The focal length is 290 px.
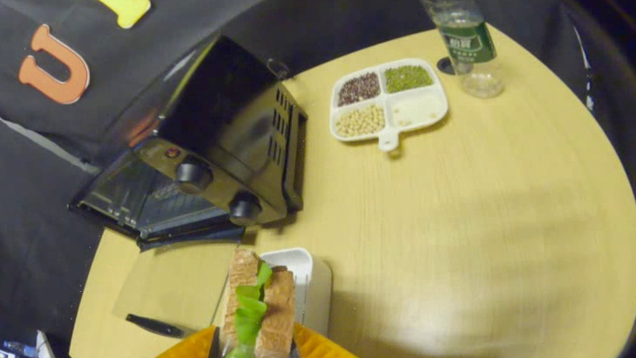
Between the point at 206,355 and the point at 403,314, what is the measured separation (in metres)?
0.183

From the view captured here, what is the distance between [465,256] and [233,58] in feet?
1.189

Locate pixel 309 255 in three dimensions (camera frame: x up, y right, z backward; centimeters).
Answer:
(-7.7, -0.6, -24.3)

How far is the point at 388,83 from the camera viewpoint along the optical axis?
38.9 centimetres

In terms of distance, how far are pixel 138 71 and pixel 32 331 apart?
1.299 m

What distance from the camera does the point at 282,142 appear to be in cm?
35.3

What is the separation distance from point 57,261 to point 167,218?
0.996 metres

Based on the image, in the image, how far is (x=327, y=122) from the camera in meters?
0.429

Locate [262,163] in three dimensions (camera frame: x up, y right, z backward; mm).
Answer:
(20, -59, -298)

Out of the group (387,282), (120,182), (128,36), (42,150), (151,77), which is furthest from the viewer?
(42,150)

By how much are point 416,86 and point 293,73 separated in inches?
13.73

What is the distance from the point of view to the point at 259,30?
1.741 feet

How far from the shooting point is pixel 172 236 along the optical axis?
1.300 feet

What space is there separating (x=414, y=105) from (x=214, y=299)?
0.380 meters

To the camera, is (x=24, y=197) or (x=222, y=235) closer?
(x=222, y=235)

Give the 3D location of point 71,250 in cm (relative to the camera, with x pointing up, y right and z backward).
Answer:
(-32.7, -104.9, -82.6)

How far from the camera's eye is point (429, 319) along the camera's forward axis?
0.198 metres

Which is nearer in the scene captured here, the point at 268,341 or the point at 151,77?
the point at 268,341

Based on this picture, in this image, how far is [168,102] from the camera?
21.8cm

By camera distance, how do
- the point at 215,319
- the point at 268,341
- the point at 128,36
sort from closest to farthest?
the point at 268,341 → the point at 215,319 → the point at 128,36

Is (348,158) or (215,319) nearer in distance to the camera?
(215,319)

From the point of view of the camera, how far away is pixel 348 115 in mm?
386

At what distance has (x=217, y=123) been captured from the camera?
25.7 cm
